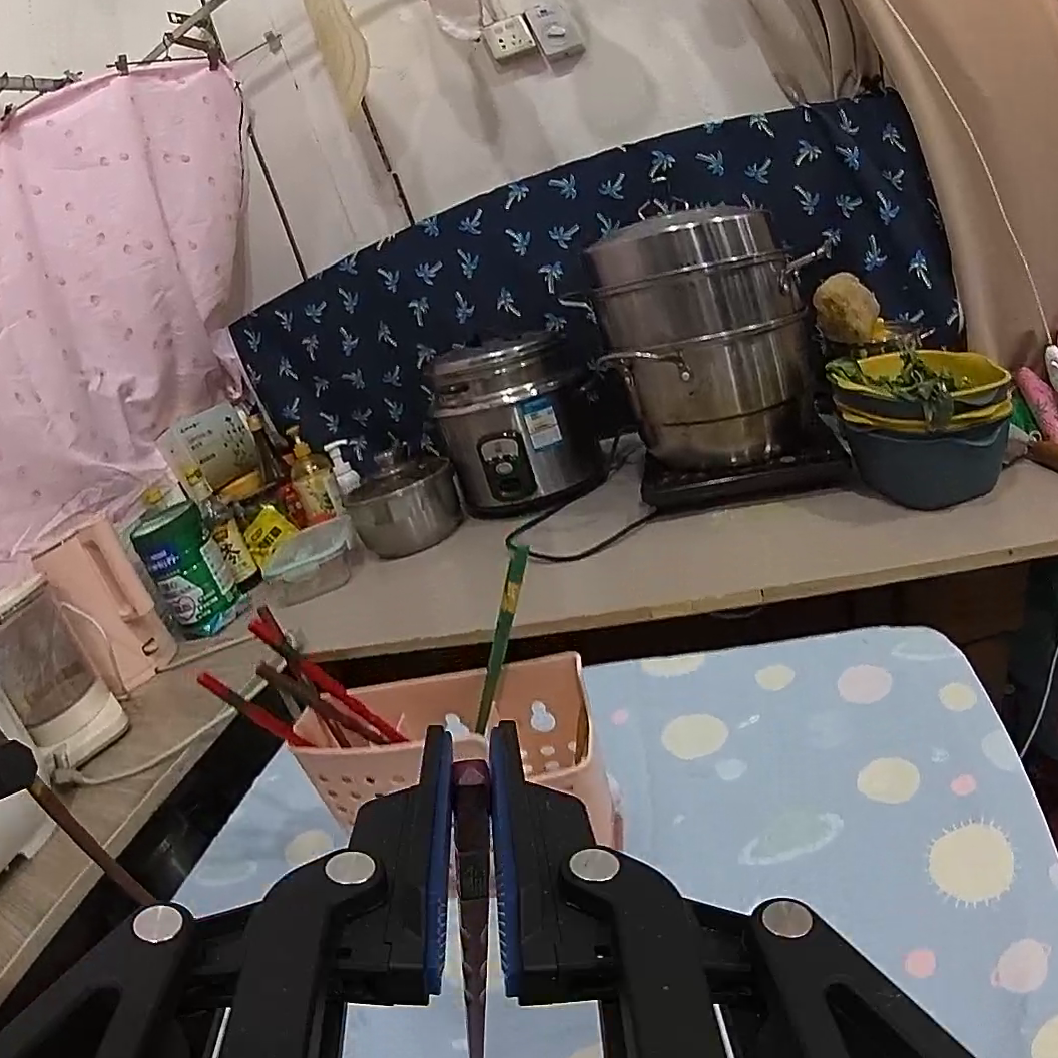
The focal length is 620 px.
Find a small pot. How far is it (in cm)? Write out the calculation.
Location: (405, 510)
Edges: (347, 514), (456, 490)
Size in the image = sqrt((456 - 347)^2 + (514 - 490)^2) = 112 px
True size: about 17.7 cm
Distance from the camera = focal length * true size / size in the image = 620 * 17.7 / 112 = 98.0 cm
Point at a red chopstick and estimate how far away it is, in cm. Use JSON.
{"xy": [215, 686], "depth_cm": 33.1}
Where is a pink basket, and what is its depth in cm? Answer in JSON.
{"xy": [538, 695], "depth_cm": 38.5}
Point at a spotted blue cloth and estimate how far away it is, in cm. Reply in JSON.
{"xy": [850, 776], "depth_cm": 36.5}
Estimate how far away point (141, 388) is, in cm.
104.8
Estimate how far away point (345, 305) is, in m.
1.145
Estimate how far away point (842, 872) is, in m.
0.305
